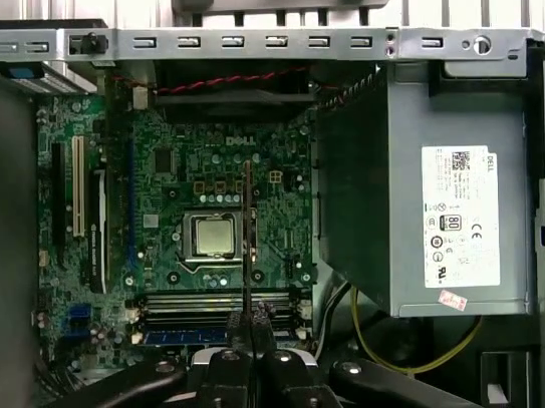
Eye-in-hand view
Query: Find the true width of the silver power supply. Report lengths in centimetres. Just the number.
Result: 14.7
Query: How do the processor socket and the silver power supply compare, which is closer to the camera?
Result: silver power supply
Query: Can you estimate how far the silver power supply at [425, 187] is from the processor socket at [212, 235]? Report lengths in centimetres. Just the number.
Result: 18.6
